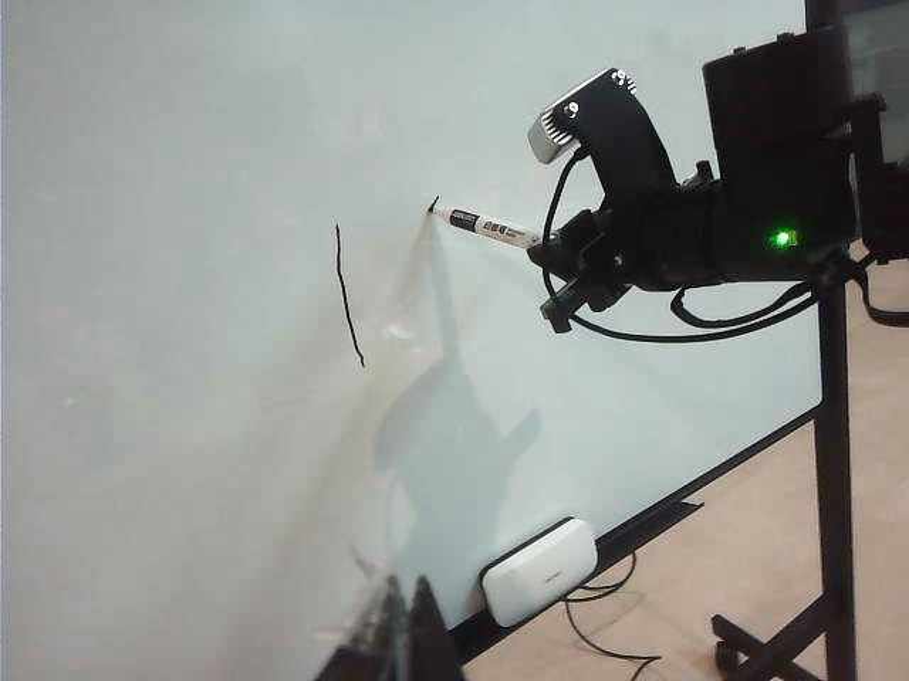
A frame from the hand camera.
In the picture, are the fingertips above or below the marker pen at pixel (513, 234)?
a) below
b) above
a
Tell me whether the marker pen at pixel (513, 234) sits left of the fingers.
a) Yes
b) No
b
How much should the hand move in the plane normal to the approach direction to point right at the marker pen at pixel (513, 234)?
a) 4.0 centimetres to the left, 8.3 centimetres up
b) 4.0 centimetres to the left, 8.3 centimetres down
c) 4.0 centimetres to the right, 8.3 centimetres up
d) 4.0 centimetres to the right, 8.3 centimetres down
d
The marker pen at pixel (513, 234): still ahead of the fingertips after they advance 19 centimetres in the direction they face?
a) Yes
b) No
a
